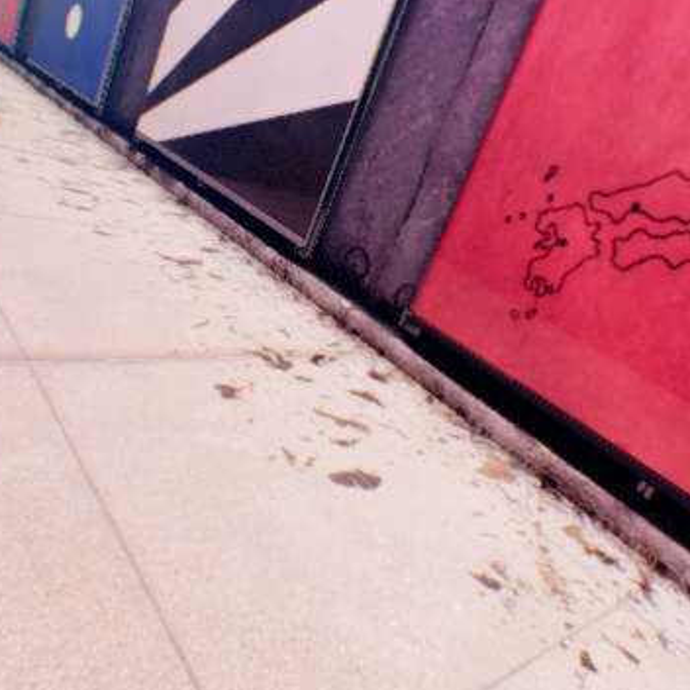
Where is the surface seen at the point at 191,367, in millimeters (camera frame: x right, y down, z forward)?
(-624, 75, 2516)

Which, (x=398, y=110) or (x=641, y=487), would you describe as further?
(x=398, y=110)

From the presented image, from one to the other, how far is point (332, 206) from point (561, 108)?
156 cm

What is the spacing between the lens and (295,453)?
7.47 feet

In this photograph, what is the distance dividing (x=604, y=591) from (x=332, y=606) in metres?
1.05

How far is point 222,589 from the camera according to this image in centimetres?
163

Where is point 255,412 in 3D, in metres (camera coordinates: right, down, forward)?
(-0.34, 0.23, 2.41)

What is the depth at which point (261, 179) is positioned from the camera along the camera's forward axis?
4.13 m

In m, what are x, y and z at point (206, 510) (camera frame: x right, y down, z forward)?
(-0.40, 0.45, 1.84)

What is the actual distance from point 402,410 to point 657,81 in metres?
1.71

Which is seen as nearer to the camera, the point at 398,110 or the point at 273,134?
the point at 398,110

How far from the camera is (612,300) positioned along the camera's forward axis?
8.62ft

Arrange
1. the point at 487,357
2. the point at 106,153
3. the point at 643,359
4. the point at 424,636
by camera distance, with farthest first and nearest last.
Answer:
the point at 106,153
the point at 487,357
the point at 643,359
the point at 424,636

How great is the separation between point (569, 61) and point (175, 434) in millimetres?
2248

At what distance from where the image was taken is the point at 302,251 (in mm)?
3916

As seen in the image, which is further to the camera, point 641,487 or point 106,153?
point 106,153

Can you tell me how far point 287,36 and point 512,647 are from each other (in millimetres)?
3625

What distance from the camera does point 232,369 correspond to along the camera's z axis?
8.66 ft

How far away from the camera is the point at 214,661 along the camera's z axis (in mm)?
1452

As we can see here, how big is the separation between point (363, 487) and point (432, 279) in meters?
1.30

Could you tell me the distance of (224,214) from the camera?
4441 millimetres

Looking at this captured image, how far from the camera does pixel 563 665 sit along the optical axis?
1913mm

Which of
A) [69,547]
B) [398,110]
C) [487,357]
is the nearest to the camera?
[69,547]
